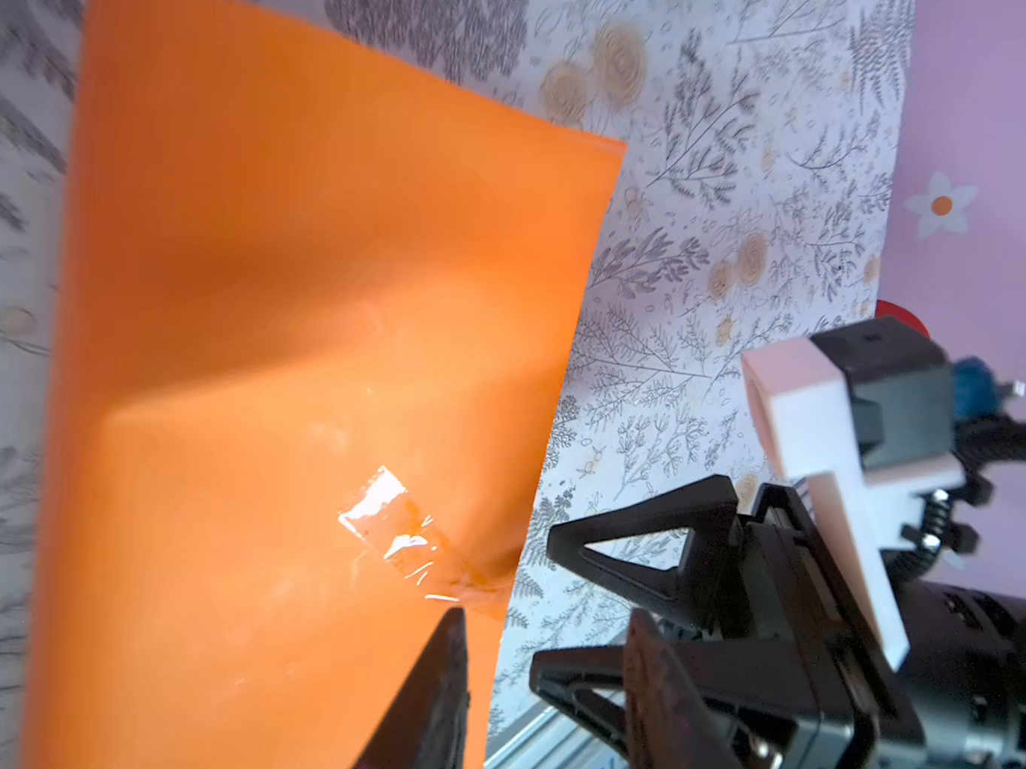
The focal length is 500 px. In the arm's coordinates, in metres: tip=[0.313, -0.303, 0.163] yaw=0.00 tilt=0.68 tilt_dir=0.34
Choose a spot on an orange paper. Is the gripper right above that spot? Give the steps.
Orange paper: at (333, 230)
Going straight down, the gripper lands at: (387, 470)
Gap right in the image ≈ -0.010 m
Gap up in the image ≈ 0.068 m
Image right, in the arm's axes = (cos(yaw), sin(yaw)) = (cos(0.00), sin(0.00)) = (1.000, 0.000)
Image up, in the arm's axes = (-sin(yaw), cos(yaw)) = (0.000, 1.000)
Move = gap right × image right + gap up × image up = -0.010 × (1.000, 0.000) + 0.068 × (0.000, 1.000) = (-0.010, 0.068) m
Target = tip + move = (0.313, -0.303) + (-0.010, 0.068) = (0.303, -0.235) m
Distance to move = √((-0.010)² + 0.068²) = 0.069 m
Lined up (within 0.02 m)? 0.069 ≥ 0.02, so no
